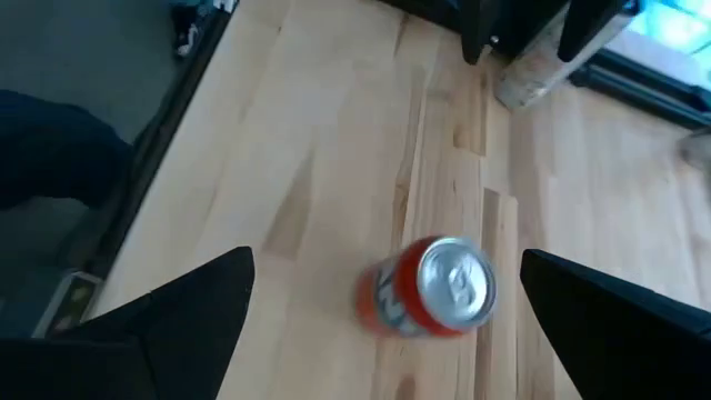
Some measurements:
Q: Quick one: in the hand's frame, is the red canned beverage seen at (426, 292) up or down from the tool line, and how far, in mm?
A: Move the gripper 69 millimetres down.
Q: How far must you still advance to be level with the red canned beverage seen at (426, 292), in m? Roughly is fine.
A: Estimated 0.08 metres.
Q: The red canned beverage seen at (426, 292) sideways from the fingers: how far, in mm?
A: Close to 26 millimetres to the right.
